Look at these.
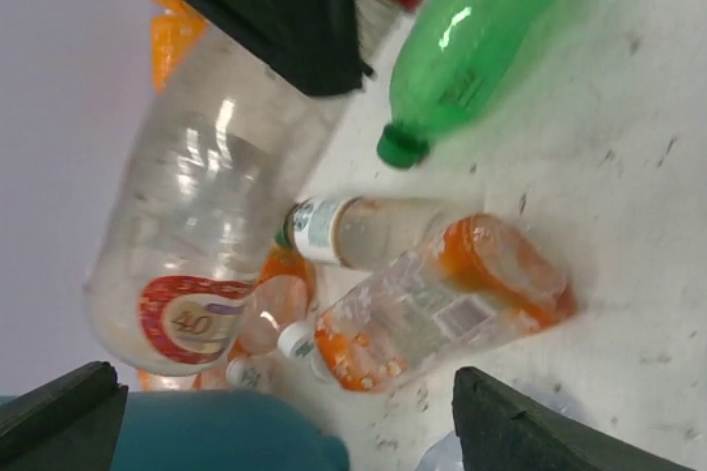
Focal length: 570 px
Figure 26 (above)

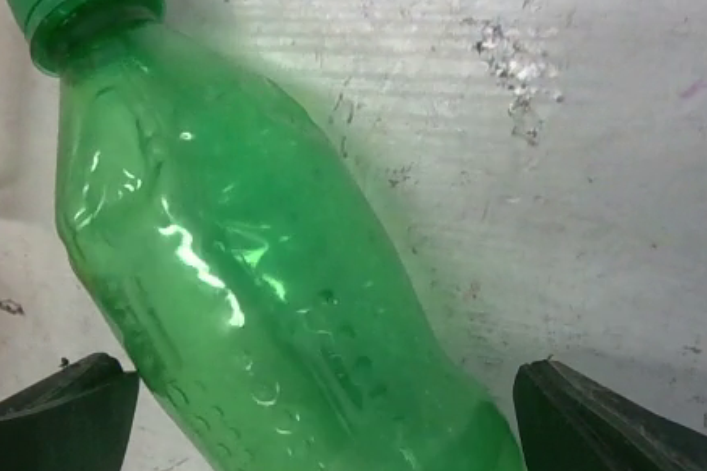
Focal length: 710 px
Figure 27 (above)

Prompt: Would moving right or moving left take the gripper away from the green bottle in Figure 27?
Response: Right

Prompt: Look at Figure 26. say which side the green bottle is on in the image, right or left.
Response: Right

